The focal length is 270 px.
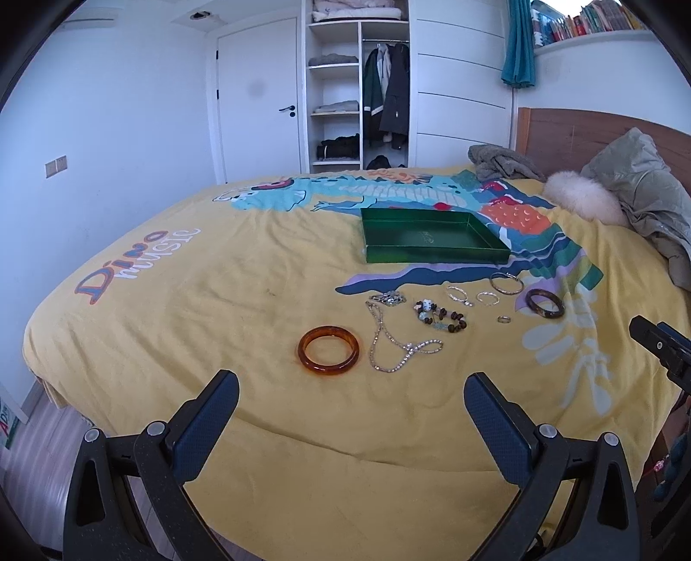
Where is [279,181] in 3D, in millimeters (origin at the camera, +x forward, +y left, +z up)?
(1122, 333, 520)

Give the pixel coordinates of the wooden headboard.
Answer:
[557, 133]

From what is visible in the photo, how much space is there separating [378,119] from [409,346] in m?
1.763

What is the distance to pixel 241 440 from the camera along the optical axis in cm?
22.7

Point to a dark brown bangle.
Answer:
[545,304]

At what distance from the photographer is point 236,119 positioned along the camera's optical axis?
1.979 metres

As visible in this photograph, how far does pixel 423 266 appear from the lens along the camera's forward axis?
0.475m

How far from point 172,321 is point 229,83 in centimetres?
266.1

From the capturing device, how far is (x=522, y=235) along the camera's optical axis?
563 mm

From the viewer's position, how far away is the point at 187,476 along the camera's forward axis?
5.4 centimetres

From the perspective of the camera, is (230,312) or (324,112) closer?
(230,312)

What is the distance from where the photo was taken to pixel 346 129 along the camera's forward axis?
6.447 ft

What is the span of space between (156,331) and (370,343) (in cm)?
32.0

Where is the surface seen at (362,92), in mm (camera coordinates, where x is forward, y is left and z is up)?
(1443, -78, 1390)

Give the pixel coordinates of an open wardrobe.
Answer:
(358, 86)

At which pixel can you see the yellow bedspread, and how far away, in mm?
(194, 302), 383 mm

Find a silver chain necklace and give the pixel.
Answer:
(397, 345)

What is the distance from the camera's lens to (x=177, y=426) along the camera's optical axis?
6.0 cm

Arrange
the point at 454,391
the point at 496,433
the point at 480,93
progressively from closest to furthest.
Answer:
the point at 496,433 < the point at 454,391 < the point at 480,93

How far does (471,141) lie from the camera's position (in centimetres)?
147.3

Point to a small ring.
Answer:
[504,319]

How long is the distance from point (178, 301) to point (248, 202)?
571 millimetres

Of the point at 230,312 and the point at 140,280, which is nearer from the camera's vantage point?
the point at 230,312
